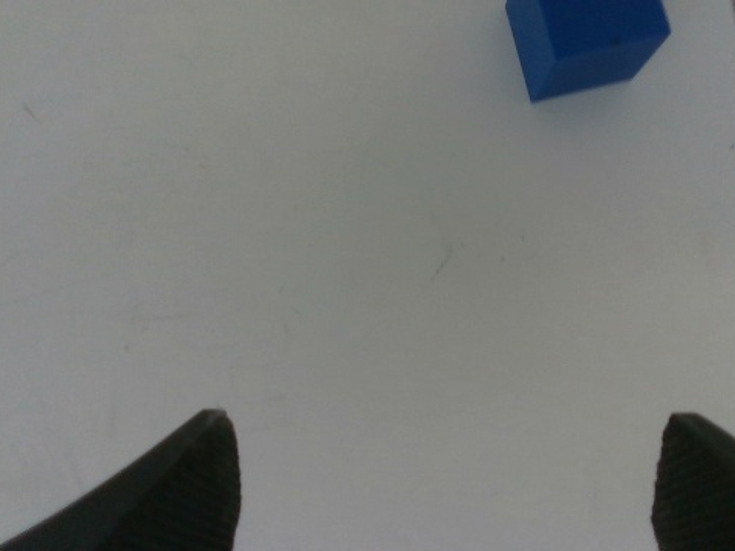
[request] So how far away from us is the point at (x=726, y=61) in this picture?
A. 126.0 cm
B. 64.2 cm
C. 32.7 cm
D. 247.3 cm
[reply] C. 32.7 cm
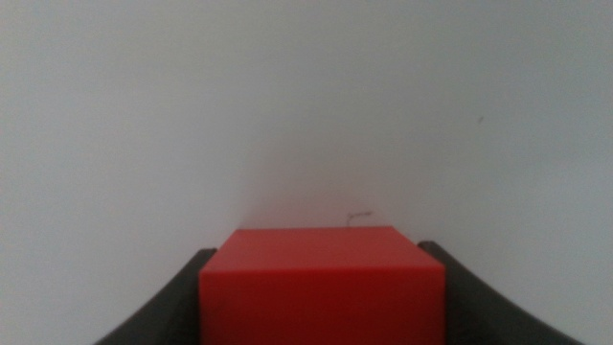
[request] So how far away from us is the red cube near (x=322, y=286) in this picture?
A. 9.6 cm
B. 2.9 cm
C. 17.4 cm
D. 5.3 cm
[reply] A. 9.6 cm
